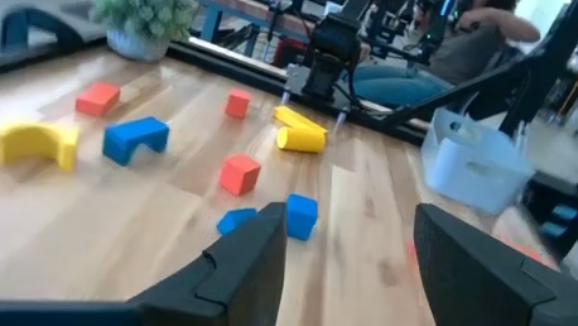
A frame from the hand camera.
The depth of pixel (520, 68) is sixty-nine centimetres.
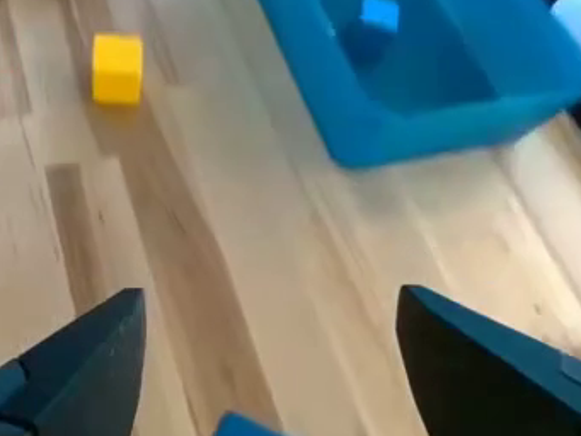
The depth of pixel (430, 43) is forty-seven centimetres.
